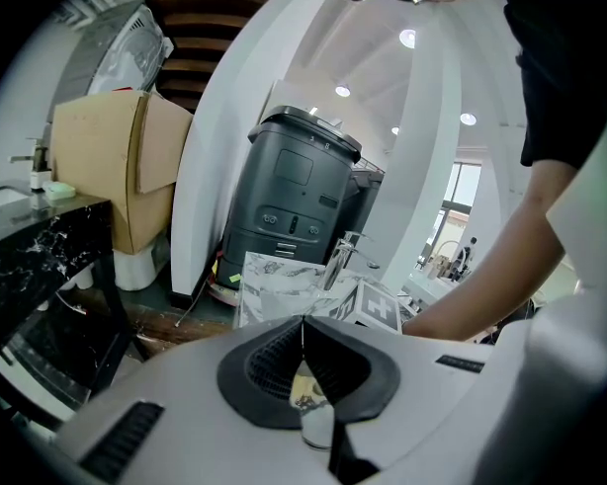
[request] Which of the two, the point at <355, 109> or the dark machine located at <297, 200>, is further from the camera?
Options: the point at <355, 109> | the dark machine located at <297, 200>
[reply] the point at <355, 109>
[request] Which of the two, the point at <223, 202> or the point at <230, 244>, is further from the camera?
Options: the point at <223, 202> | the point at <230, 244>
[reply] the point at <223, 202>
[request] Which of the two, the point at <440, 223> or the point at <175, 309>, is further from the camera?
Options: the point at <440, 223> | the point at <175, 309>
[reply] the point at <440, 223>
[request] Work out how far the dark machine located at <297, 200> is from the point at <223, 202>.
Options: 640 mm | 181 mm | 341 mm
[reply] 640 mm
[request] Depth of the point at <399, 179> from the viewer?
Options: 1195 mm | 5058 mm | 581 mm | 2459 mm
[reply] 581 mm
